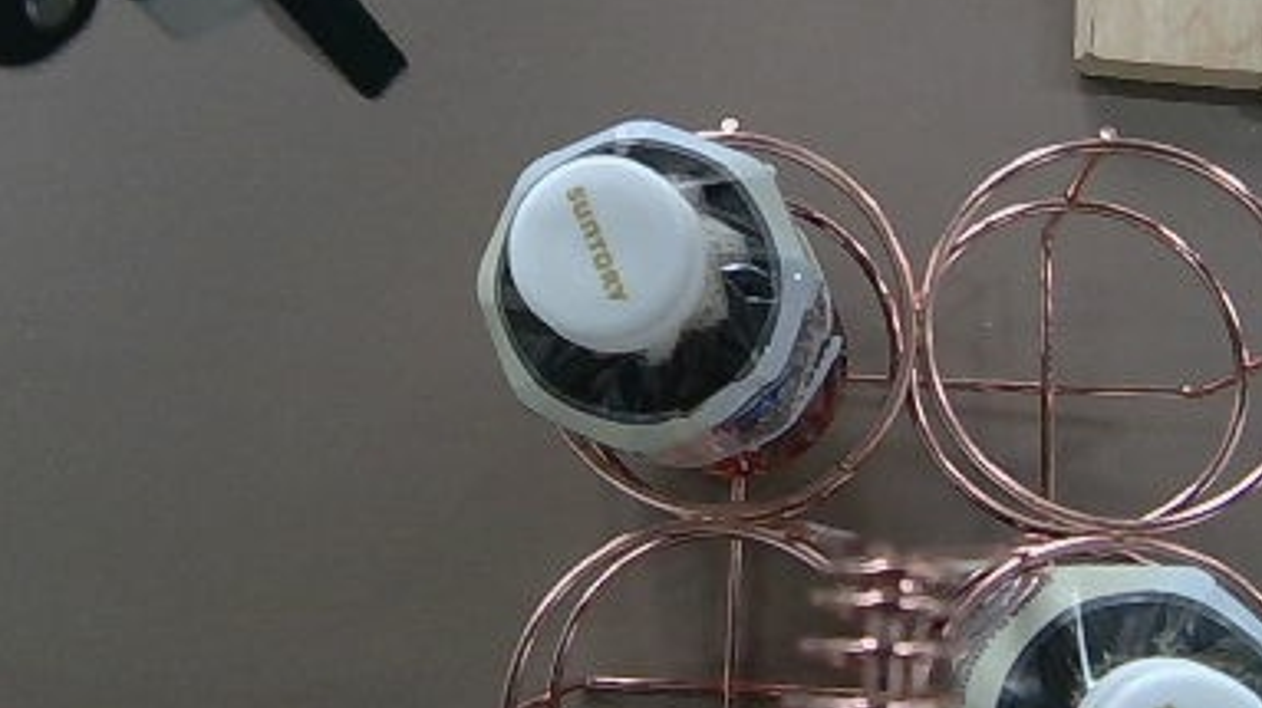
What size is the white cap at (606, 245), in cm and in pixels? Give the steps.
Actual size ~ 3.4 cm
Opposite edges: (606, 156), (606, 350)
Size in pixels = 350 - 156 = 194 px
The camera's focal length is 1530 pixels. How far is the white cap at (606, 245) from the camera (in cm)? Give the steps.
Distance = focal length * actual size / size in pixels = 1530 * 3.4 / 194 = 26.8 cm
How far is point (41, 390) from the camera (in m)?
0.45
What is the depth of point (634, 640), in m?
0.44
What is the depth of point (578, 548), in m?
0.45
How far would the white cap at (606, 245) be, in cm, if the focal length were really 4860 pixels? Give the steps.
Distance = focal length * actual size / size in pixels = 4860 * 3.4 / 194 = 85.2 cm
